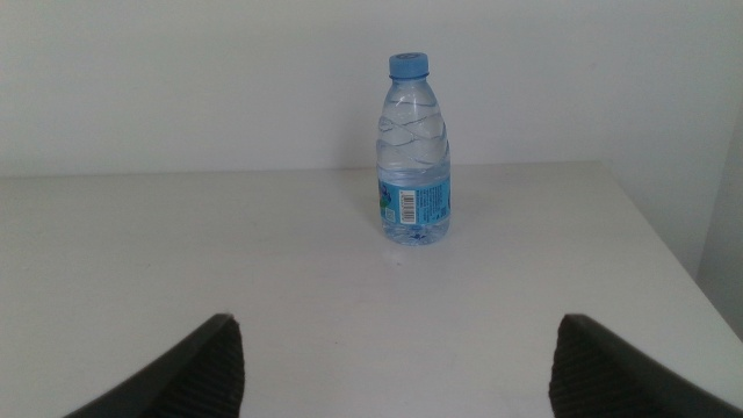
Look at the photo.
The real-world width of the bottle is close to 64 mm.
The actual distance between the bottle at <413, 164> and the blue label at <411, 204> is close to 37 mm.
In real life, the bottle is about 169 mm long.
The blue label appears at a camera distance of 466 mm.
